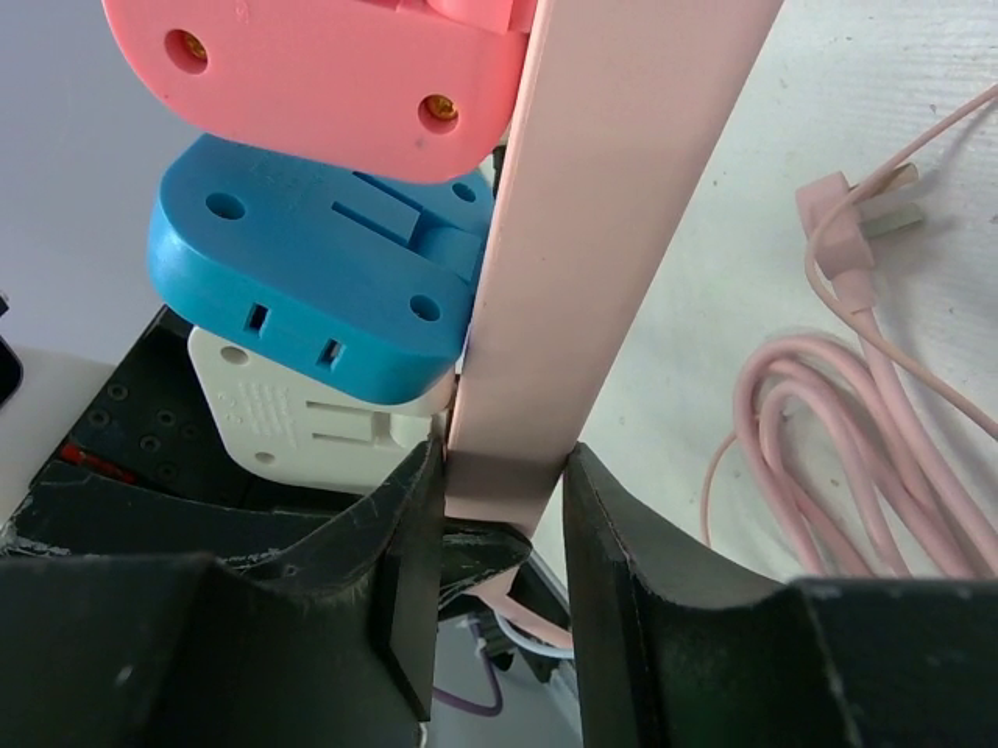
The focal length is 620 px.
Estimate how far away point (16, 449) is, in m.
0.165
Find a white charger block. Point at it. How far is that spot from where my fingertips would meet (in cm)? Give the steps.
Where the fingertips would meet: pixel (505, 457), depth ≈ 14.9 cm
White charger block: pixel (297, 432), depth ≈ 14.6 cm
Forward = object depth - fingertip depth = 14.6 - 14.9 = -0.3 cm
Right of the fingertips ≈ -5.0 cm
Down from the fingertips ≈ -0.6 cm
Straight-line distance = √(forward² + right² + down²) = √((-0.3)² + (-5.0)² + (-0.6)²) = 5.0 cm
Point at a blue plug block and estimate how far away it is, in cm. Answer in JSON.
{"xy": [334, 271], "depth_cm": 9.9}
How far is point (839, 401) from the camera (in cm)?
24.4
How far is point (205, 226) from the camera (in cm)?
9.1
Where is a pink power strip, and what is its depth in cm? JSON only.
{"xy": [396, 89], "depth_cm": 7.6}
